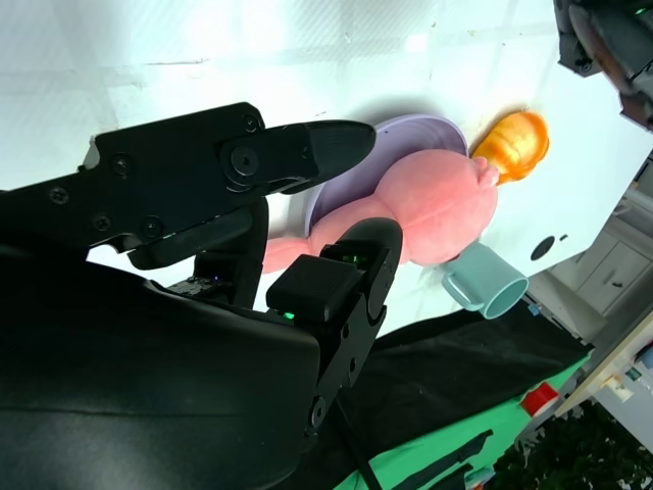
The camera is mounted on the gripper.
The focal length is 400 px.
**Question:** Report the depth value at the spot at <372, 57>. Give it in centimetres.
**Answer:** 32.9

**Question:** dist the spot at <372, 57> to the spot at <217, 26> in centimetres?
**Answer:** 13.0

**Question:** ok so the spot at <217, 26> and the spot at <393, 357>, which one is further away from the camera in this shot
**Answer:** spot at <393, 357>

